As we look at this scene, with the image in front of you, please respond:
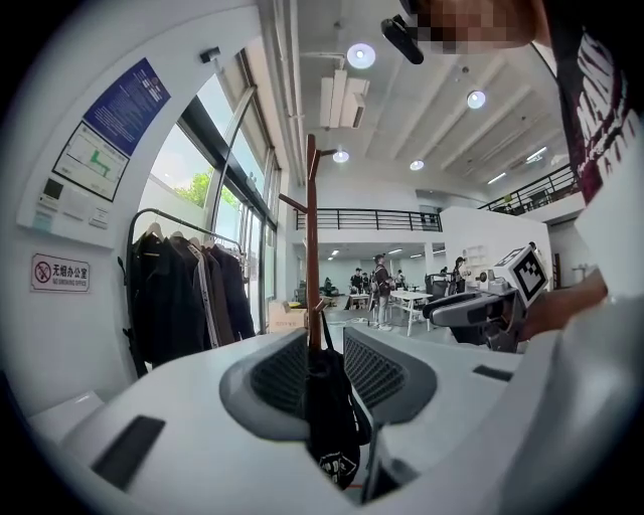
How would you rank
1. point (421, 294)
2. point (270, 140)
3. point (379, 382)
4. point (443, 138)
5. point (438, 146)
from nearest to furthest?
point (379, 382), point (421, 294), point (270, 140), point (443, 138), point (438, 146)

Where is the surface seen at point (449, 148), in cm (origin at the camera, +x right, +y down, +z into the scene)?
(480.1, -409.7, 405.5)

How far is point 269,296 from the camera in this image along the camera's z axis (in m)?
3.38

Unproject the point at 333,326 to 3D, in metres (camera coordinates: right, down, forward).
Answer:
(0.239, 1.671, 3.363)

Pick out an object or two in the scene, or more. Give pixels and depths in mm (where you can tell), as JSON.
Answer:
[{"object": "red prohibition sign", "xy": [60, 271]}, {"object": "bag", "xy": [331, 426]}, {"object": "coats", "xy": [186, 296], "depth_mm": 500}]

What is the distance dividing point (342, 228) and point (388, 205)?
6.629ft

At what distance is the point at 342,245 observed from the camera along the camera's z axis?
5305 millimetres

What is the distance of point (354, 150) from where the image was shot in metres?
4.82

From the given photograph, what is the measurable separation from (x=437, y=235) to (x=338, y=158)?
15.581 ft

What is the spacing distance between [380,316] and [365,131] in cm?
539.8

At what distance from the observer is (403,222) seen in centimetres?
526.7

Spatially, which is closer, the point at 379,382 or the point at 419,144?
the point at 379,382

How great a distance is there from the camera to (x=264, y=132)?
9.263 ft

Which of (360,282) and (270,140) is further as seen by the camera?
(360,282)

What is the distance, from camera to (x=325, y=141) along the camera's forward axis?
438.6cm

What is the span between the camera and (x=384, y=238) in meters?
5.19

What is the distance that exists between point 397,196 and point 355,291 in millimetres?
3969

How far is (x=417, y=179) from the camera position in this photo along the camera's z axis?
5363 mm
